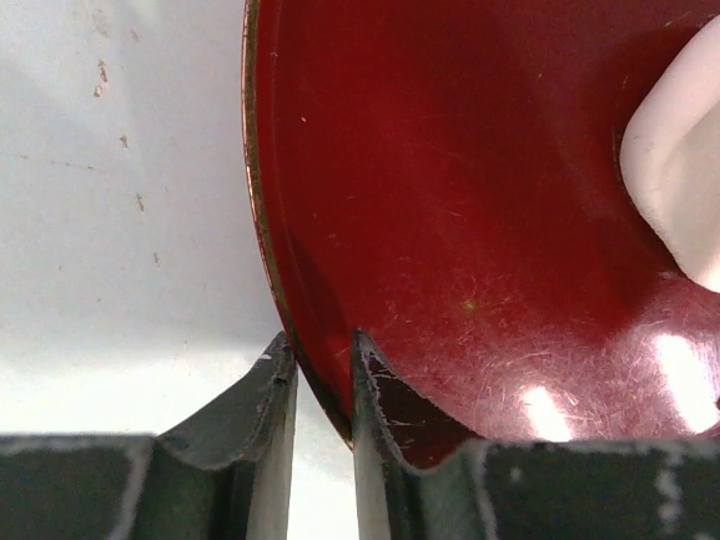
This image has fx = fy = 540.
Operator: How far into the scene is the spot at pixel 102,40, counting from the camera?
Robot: The spot at pixel 102,40 sits about 12.0 cm away.
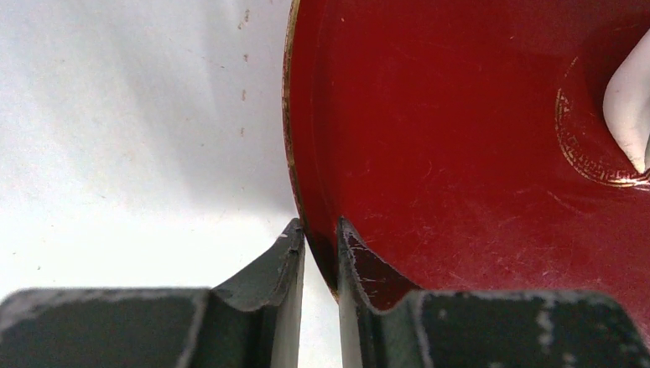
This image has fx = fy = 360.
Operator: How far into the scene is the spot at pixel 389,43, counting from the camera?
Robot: The spot at pixel 389,43 sits about 14.4 cm away.
